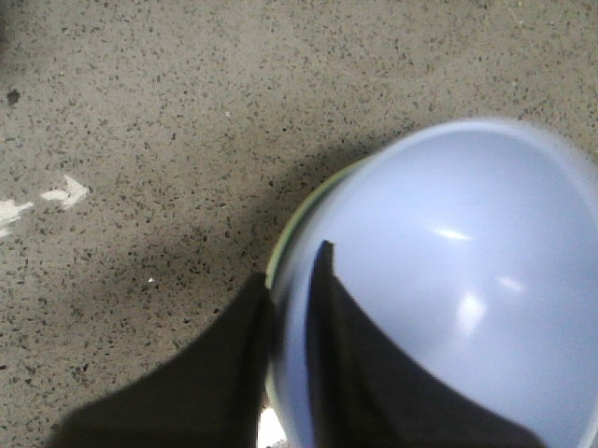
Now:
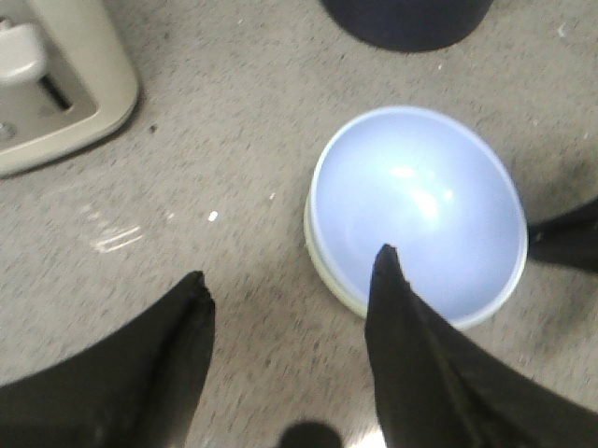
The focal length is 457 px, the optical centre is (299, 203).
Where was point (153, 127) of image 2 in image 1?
[15, 93]
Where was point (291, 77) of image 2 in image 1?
[248, 19]
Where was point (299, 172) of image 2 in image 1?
[255, 182]
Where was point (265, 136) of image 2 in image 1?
[204, 119]
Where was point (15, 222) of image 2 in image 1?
out of view
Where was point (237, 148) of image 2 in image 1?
[157, 138]
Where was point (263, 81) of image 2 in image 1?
[204, 24]
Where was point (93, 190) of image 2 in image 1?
out of view
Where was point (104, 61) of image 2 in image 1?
out of view
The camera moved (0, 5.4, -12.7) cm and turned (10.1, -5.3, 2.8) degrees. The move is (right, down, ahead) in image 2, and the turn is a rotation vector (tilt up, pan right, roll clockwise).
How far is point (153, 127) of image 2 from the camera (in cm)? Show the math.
Match in image 1: (15, 93)
Lens distortion: small
Corrected for the turn = (15, 93) rotated by (-10.1, 5.3, -2.8) degrees = (73, 191)
Disparity in x = 73 - 153 = -80 px
Pixels from centre = 73 - 299 = -226 px
Depth = (focal length × move right - pixels from centre × move ahead) / disparity = (457 × 0 - (-226) × (-12.7)) / (-80) = (0 - 2870.2) / (-80) = -2870.2 / (-80) = 35.9 cm
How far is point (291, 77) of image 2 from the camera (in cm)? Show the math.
Match in image 1: (248, 19)
Lens distortion: small
Corrected for the turn = (248, 19) rotated by (-10.1, 5.3, -2.8) degrees = (286, 110)
Disparity in y = 110 - 77 = 33 px
Pixels from centre = 110 - 203 = -93 px
Depth = (focal length × move down - pixels from centre × move ahead) / disparity = (457 × 5.4 - (-93) × (-12.7)) / 33 = (2467.8 - 1181.1) / 33 = 1286.7 / 33 = 39.0 cm
